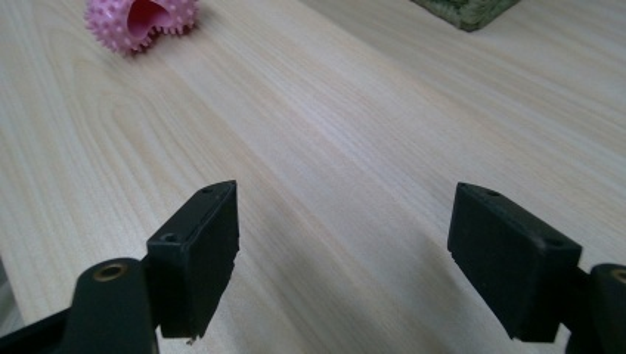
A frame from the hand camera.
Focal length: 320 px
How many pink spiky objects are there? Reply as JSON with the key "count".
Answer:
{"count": 1}
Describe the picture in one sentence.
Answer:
A black two-jawed gripper is held over a pale wood-grain surface, with a pink spiky object at the top left and part of a fuzzy green item at the top edge.
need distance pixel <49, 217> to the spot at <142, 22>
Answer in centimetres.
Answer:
11.2 cm
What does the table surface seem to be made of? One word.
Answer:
Wood
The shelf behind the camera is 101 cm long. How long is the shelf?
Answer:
101 cm
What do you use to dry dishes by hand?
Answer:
A dish towel
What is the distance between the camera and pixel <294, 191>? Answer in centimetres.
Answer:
13.3 cm
